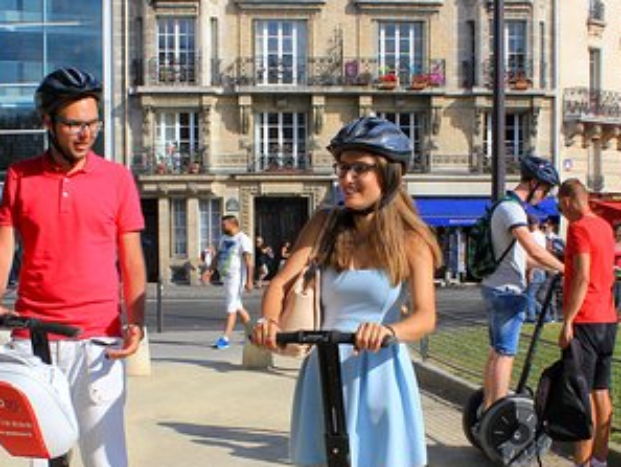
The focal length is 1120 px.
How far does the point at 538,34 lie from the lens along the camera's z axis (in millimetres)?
42239

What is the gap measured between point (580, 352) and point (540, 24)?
122 ft

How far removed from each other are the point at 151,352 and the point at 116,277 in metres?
10.3

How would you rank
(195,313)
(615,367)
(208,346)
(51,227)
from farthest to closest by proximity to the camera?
(195,313)
(208,346)
(615,367)
(51,227)

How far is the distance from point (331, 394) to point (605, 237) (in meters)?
3.81

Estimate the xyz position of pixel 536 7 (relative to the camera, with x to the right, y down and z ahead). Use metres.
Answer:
(8.28, -8.26, 42.18)

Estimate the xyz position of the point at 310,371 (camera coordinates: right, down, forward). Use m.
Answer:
(0.00, 0.45, 3.66)

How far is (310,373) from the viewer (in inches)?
144

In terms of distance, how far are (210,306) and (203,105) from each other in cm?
1574

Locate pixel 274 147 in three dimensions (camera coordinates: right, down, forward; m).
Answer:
(-1.30, -3.08, 40.89)

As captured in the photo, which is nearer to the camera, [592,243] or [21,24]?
[592,243]

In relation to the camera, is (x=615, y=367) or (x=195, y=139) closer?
(x=615, y=367)

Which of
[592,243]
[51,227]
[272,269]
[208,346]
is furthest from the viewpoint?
[272,269]

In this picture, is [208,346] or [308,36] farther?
[308,36]

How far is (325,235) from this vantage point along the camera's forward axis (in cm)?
372

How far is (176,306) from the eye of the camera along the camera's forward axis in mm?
25674

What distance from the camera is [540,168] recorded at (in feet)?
23.2

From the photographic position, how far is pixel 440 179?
40.7 meters

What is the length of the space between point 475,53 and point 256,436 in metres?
34.6

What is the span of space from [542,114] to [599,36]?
14.7ft

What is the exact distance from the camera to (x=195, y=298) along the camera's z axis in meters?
29.7

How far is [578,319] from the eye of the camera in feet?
21.8

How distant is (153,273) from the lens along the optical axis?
4050cm
